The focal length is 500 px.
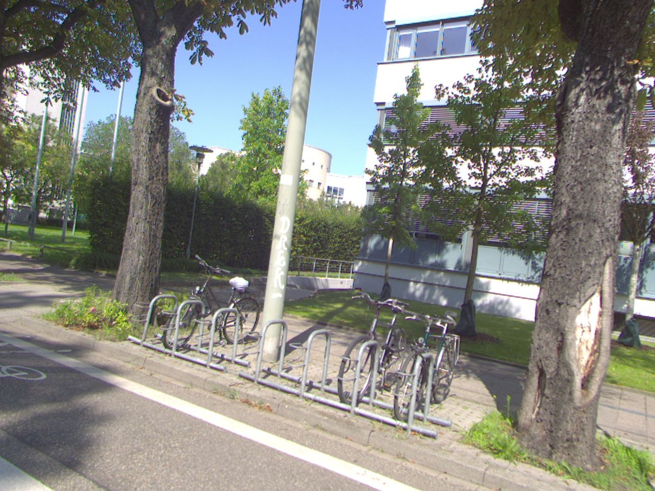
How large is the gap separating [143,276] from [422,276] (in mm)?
12146

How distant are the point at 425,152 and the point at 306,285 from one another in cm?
1322

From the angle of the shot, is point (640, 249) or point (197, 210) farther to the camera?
point (197, 210)

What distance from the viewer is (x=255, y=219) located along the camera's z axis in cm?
2151

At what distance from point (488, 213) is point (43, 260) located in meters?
13.8

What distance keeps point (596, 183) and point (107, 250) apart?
15.6m

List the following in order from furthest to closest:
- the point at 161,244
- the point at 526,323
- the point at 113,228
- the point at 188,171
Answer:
the point at 188,171 → the point at 113,228 → the point at 526,323 → the point at 161,244

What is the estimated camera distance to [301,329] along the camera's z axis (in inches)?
362

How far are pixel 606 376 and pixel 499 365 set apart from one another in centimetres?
415

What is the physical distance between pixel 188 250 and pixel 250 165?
14174 mm

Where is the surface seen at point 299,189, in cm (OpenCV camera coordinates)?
(-36, -70, 651)

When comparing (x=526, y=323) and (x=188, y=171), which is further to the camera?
(x=188, y=171)

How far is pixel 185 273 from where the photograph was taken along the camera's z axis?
17.5m

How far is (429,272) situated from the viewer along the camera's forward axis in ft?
58.3

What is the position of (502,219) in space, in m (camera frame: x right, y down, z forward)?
(3.52, -0.50, 10.04)

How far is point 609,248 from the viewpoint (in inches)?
161

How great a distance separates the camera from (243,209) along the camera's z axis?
68.3ft

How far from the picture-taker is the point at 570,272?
13.6ft

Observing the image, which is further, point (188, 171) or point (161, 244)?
point (188, 171)

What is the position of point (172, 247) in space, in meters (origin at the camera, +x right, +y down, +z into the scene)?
(-5.63, 0.05, 18.27)

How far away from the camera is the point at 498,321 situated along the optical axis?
45.5 ft

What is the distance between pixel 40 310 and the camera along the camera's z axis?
332 inches

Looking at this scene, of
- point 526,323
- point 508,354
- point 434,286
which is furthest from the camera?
point 434,286
